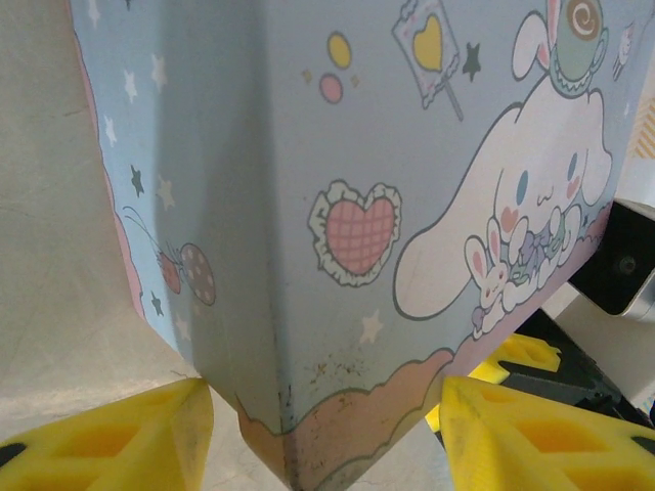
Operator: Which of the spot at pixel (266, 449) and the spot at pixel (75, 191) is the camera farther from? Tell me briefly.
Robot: The spot at pixel (75, 191) is the more distant one.
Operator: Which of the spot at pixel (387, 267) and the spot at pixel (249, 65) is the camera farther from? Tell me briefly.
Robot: The spot at pixel (387, 267) is the more distant one.
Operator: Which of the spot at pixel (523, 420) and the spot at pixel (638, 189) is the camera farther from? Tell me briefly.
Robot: The spot at pixel (638, 189) is the more distant one.
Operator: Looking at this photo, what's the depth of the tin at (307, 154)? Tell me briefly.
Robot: It's about 5.3 cm away.
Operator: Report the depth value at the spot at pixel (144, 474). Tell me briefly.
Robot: Around 6.0 cm.
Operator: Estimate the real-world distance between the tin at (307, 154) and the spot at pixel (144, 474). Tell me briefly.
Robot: Estimated: 5.3 cm.
